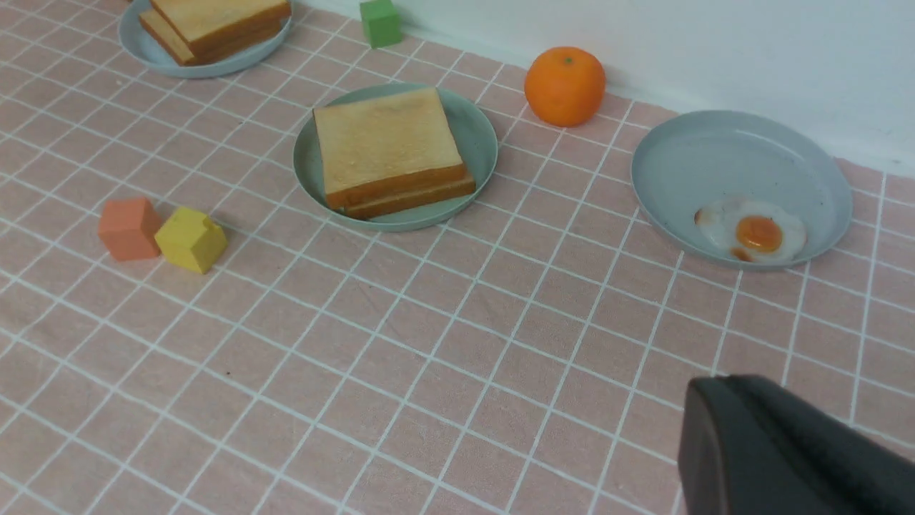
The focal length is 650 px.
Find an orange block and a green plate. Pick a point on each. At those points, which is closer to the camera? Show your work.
Orange block: at (131, 222), depth ~ 52.3 cm
Green plate: at (468, 122), depth ~ 64.2 cm
Comparison: 52.3 < 64.2
Answer: orange block
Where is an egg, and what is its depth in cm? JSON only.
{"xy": [748, 226], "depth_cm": 55.5}
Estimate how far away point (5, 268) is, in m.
0.55
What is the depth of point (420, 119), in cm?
58.1
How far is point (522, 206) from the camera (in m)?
0.58
